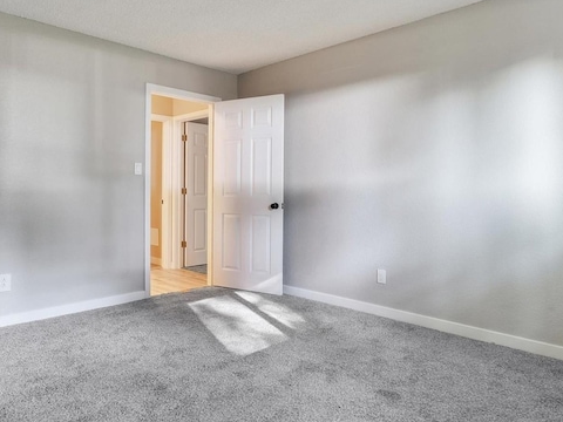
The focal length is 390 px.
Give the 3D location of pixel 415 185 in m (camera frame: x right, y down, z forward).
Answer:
(1.09, -0.21, 3.28)

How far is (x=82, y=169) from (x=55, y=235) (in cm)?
62

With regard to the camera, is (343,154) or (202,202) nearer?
(343,154)

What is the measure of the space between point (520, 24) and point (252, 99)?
2.39 meters

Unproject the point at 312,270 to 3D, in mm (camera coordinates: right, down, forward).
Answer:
(303, 594, 3991)

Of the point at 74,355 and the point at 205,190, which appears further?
the point at 205,190

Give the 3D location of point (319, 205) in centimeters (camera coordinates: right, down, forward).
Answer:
(37, -5, 392)

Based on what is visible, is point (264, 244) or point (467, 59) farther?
point (264, 244)

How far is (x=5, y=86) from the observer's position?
288cm

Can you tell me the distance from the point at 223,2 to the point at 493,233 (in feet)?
8.39

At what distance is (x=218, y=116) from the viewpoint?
4391mm

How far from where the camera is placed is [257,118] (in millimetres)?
4158

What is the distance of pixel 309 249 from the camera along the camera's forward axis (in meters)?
4.02

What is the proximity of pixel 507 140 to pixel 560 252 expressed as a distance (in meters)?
0.81

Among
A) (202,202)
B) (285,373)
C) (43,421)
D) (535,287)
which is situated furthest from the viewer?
(202,202)

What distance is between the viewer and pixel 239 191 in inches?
169

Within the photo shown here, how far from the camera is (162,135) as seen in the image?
5.60 m

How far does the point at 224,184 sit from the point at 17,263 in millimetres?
2145

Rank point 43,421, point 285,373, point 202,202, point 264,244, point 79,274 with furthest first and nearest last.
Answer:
point 202,202, point 264,244, point 79,274, point 285,373, point 43,421

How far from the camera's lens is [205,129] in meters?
5.79

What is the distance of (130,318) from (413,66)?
3.13 metres

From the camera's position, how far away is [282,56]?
13.3 feet

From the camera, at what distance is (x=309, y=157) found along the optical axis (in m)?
3.98
